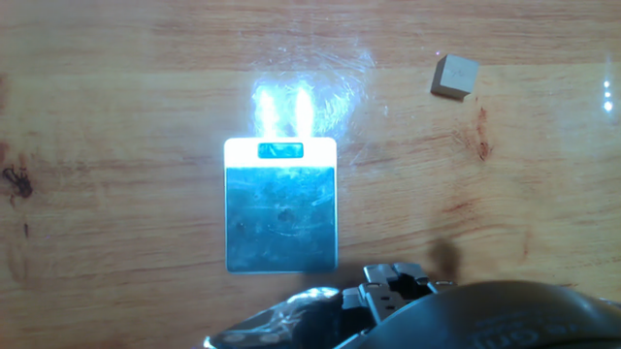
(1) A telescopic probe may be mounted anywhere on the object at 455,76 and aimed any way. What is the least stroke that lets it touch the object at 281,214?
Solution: ~103 millimeters
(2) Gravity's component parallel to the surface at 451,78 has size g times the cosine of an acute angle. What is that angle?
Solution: ~86 deg
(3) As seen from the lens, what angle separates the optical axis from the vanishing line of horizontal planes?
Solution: ~88 deg
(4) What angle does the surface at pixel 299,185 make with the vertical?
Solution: ~89 deg
